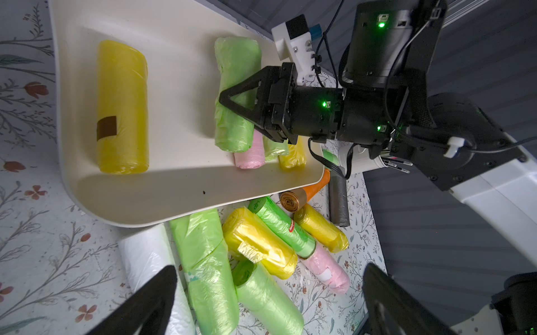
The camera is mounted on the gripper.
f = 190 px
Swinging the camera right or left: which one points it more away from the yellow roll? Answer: Right.
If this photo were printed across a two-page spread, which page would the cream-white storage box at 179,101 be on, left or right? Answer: Left.
